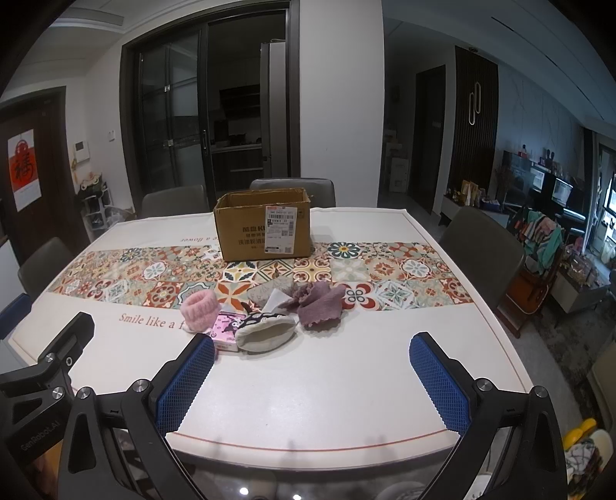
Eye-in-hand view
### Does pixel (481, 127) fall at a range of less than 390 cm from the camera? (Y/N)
Y

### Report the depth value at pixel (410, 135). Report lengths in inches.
about 120.5 in

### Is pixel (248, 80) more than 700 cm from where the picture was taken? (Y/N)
N

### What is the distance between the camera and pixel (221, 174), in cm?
about 341.3 cm

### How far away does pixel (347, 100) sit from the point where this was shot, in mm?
about 1320 mm

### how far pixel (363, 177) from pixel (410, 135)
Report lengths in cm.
about 230.1 cm

